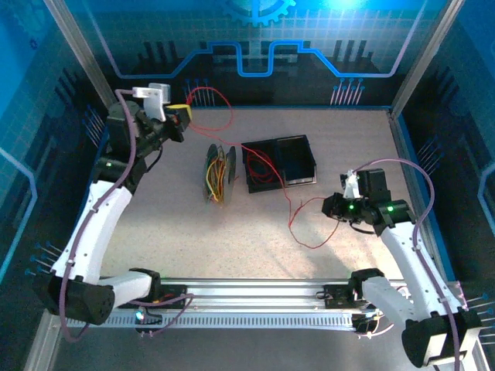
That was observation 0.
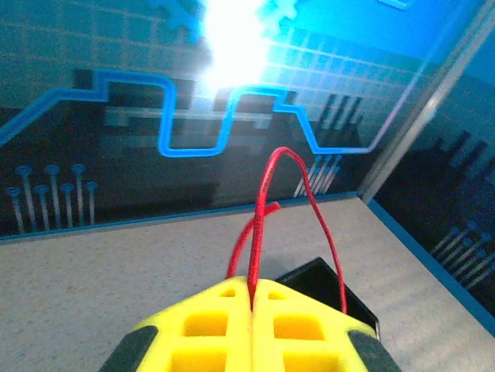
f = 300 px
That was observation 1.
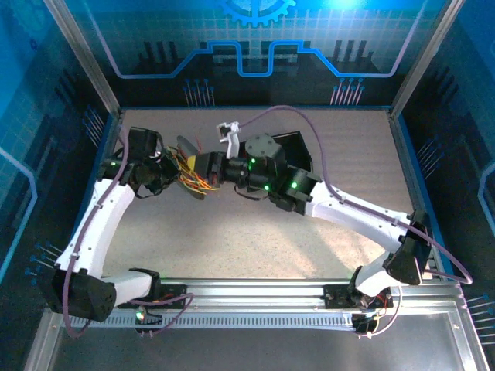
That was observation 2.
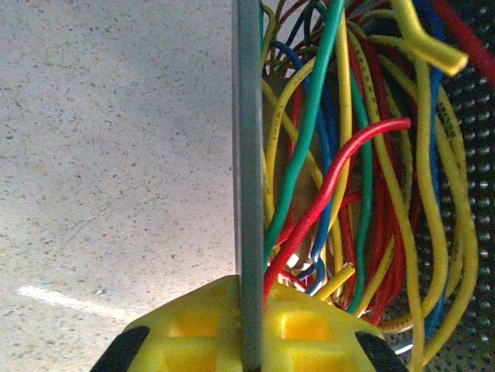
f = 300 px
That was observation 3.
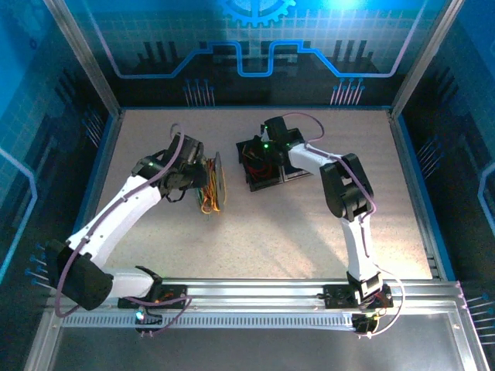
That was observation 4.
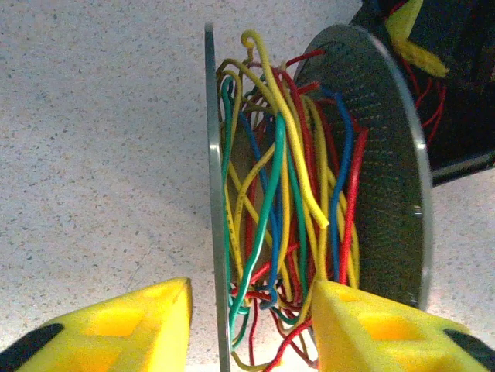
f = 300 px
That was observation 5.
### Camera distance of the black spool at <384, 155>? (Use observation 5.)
11.1 cm

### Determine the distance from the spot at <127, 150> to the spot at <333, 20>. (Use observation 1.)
42.6 cm

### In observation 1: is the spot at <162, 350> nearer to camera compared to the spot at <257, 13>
yes

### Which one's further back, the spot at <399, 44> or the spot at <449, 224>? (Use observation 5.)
the spot at <449, 224>

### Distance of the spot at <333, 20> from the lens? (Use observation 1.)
52.6 cm

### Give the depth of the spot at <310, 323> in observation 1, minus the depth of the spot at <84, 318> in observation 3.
-19.7 cm

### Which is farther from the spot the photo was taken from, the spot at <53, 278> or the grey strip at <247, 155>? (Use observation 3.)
the spot at <53, 278>

